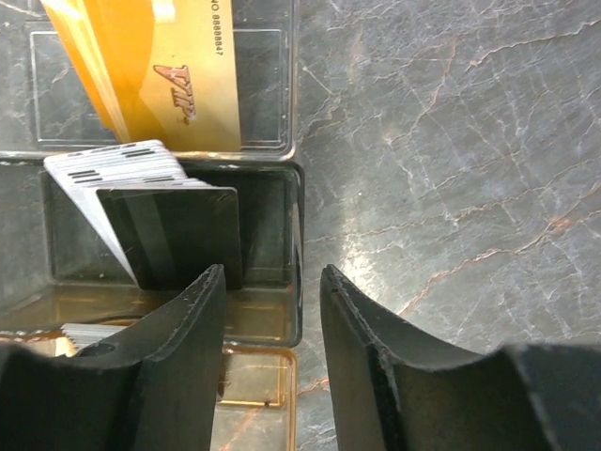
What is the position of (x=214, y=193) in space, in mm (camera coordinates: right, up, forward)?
(-37, 14, 170)

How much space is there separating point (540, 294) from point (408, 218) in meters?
0.09

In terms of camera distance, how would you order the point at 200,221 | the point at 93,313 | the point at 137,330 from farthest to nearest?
the point at 93,313
the point at 200,221
the point at 137,330

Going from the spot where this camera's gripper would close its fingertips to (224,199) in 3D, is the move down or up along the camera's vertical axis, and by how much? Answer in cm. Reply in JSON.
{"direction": "up", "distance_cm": 2.8}

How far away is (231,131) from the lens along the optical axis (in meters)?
0.21

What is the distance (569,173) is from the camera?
0.23 m

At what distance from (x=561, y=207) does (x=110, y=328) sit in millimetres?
242

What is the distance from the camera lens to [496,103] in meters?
0.22

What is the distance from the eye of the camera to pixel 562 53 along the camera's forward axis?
21.8 centimetres

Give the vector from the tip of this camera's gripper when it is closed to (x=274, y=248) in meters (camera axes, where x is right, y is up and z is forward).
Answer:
(-0.005, 0.004, 0.085)

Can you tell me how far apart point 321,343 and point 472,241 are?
0.345 ft

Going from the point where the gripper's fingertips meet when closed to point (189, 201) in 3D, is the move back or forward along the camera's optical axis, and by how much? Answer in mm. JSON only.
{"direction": "forward", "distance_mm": 24}

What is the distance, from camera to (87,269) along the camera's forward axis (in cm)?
23.9

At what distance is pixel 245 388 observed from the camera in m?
0.25

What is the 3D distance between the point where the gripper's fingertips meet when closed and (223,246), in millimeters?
57

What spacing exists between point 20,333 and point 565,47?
305 mm

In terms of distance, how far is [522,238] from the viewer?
0.768 ft

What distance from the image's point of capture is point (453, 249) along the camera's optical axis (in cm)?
23.5

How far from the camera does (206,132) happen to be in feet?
0.69

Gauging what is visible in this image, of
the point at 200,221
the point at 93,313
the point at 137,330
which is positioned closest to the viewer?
the point at 137,330

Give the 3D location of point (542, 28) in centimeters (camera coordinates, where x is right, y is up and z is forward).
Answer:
(12.4, 10.1, 21.6)

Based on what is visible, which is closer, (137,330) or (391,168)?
(137,330)

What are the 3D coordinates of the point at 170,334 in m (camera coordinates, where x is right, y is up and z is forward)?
(-0.027, -0.023, 0.083)

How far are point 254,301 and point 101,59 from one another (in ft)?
0.46

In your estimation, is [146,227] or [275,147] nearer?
[146,227]

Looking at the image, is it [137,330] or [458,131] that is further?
[458,131]

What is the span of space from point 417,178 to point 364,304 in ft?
0.46
